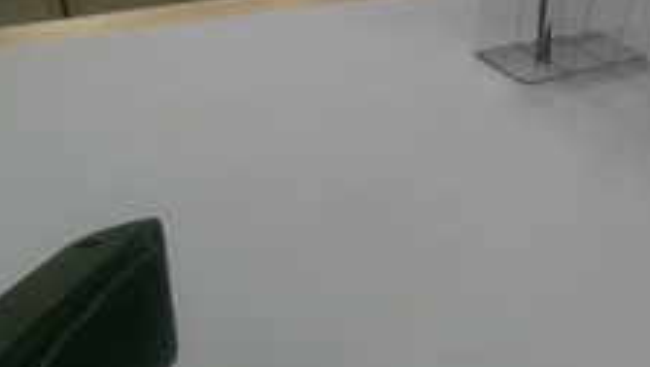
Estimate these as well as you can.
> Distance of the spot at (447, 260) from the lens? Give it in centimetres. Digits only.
25.6
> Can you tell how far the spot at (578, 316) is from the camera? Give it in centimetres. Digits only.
23.1
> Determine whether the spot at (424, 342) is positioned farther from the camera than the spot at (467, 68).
No.
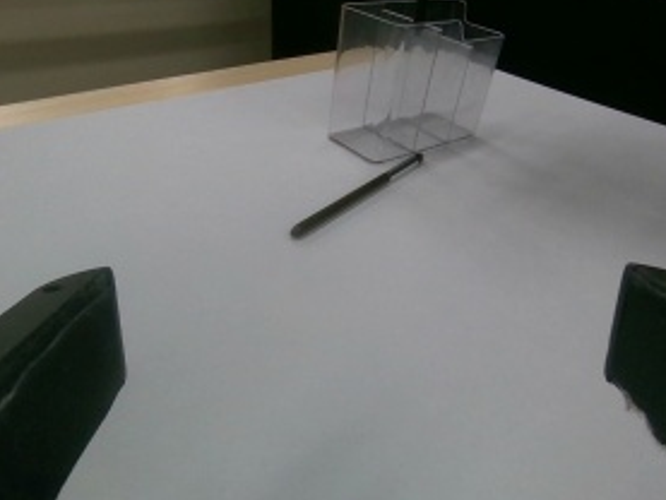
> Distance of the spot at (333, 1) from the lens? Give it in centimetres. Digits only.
124.8
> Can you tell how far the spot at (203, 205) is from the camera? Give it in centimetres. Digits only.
32.0
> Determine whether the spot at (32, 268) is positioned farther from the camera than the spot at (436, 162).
No.
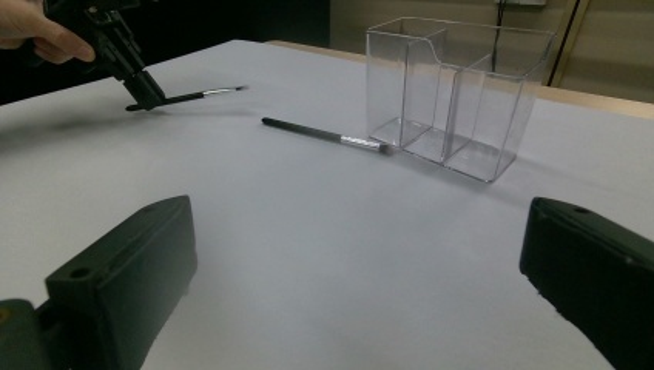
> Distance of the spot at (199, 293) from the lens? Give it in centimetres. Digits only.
19.9
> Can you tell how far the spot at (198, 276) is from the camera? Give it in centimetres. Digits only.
20.9
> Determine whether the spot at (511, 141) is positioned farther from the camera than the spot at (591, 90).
No.
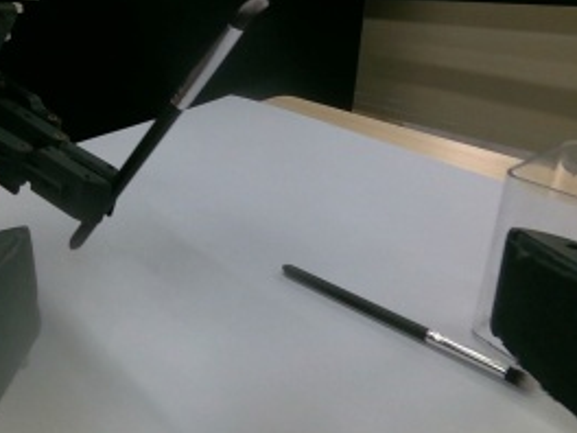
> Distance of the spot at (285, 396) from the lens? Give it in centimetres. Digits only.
24.4
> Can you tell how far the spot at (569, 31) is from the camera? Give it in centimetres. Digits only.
132.8
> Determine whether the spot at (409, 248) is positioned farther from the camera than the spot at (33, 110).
Yes.
